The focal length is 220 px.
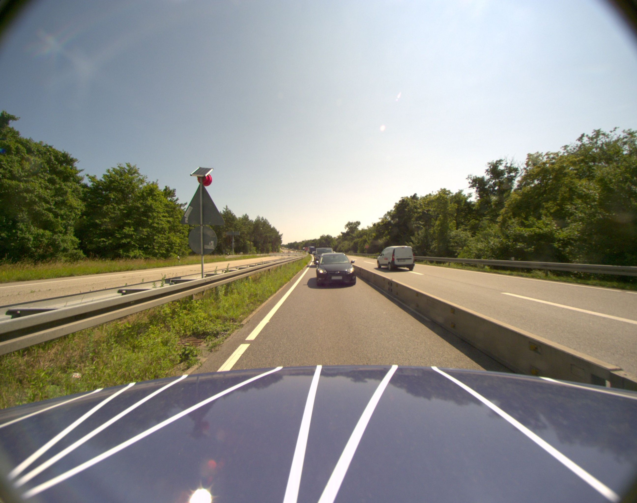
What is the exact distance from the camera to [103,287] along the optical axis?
897cm

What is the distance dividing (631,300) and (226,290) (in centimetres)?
1189

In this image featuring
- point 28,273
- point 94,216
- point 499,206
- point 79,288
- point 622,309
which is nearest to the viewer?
point 622,309

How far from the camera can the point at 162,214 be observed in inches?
1104

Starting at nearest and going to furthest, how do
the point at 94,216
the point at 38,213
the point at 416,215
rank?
1. the point at 38,213
2. the point at 94,216
3. the point at 416,215

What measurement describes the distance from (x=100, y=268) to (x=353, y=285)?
1791 cm

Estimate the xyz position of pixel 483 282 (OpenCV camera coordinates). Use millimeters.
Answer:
(7634, 1329, 10448)

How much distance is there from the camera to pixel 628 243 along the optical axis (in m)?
9.17

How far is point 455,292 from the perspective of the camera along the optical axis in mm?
8365

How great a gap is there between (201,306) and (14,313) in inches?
160

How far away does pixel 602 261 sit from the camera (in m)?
9.43

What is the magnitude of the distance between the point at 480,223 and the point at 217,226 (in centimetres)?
3823

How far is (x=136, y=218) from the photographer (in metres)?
26.0

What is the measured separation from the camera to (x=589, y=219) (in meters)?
11.0

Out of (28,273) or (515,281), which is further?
(28,273)

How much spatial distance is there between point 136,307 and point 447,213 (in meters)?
30.8

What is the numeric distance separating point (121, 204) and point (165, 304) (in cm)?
2930

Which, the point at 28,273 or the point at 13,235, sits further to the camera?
the point at 13,235

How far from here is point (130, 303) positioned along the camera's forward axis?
3.79 meters

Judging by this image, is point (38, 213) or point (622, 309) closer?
point (622, 309)

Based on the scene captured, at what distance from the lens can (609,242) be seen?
9.23 meters

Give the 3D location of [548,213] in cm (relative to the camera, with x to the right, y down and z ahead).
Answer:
(1859, -326, 1815)

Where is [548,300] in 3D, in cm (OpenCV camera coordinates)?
(694, 142, 679)
